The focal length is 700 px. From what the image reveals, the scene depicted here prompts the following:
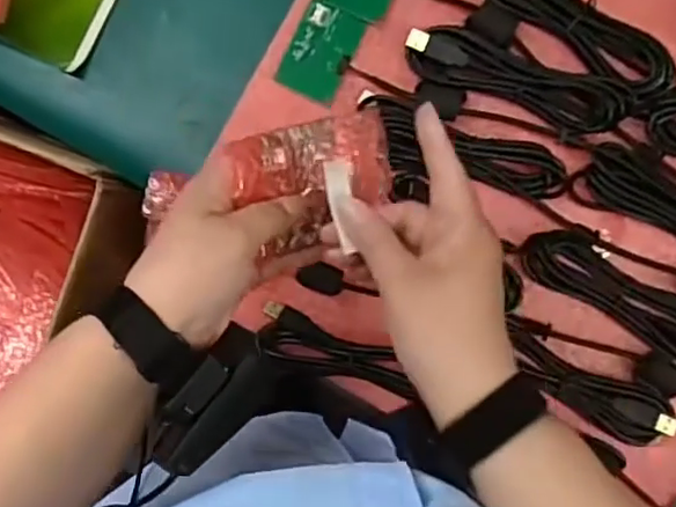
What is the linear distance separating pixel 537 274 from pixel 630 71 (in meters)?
0.15

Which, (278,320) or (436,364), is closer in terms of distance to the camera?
(436,364)

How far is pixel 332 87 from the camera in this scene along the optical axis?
52.1 centimetres

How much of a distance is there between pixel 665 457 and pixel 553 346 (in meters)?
0.11

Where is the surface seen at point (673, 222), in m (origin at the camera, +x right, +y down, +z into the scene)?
(0.223, -0.020, 0.496)

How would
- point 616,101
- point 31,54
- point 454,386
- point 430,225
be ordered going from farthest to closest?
1. point 31,54
2. point 616,101
3. point 430,225
4. point 454,386

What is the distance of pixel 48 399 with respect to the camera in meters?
0.31

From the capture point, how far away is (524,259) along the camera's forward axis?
0.51 metres

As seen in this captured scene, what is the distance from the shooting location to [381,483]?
302mm

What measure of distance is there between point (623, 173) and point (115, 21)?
395 millimetres

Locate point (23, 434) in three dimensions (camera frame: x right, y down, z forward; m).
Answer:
(-0.142, 0.082, 0.304)

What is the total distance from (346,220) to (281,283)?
173mm

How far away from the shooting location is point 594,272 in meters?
0.51

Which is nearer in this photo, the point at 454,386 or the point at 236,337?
the point at 454,386

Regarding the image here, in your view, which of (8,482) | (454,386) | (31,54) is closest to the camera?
(8,482)

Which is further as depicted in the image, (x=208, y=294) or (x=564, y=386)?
(x=564, y=386)

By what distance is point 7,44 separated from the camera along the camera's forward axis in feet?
1.82

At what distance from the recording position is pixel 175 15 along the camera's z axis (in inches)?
21.88

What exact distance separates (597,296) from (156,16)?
1.289ft

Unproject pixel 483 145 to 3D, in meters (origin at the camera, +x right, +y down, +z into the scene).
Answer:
(0.099, -0.074, 0.504)

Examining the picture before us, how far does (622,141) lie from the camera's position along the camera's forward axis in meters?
0.51

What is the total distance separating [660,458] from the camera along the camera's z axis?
52.0 centimetres

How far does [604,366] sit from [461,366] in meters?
0.22
